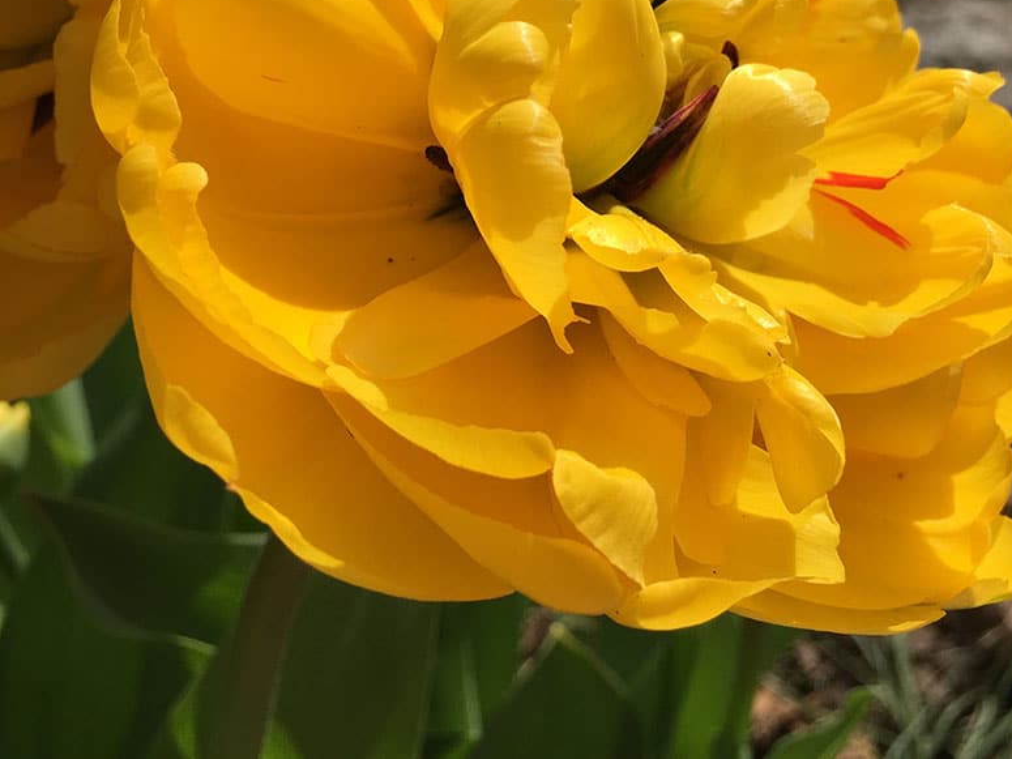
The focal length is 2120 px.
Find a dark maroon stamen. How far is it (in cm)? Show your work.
Position in the image: (661, 148)
Edges: (615, 196), (717, 86)
Span in the image = √((717 − 615)² + (196 − 86)²) = 150 px
True span ≈ 1.8 cm
Distance = focal length × true span / span in the image = 2120 × 1.8 / 150 = 25.4 cm
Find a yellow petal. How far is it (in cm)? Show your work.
Position in the image: (291, 460)
Edges: (135, 322), (479, 598)
Span in the image = √((479 − 135)² + (598 − 322)²) = 441 px
True span ≈ 4.7 cm
Distance = focal length × true span / span in the image = 2120 × 4.7 / 441 = 22.6 cm
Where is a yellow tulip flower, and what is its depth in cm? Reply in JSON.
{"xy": [563, 200], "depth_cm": 22.4}
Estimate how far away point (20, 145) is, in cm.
24.8
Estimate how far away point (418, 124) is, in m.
0.249
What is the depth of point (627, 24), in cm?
23.8
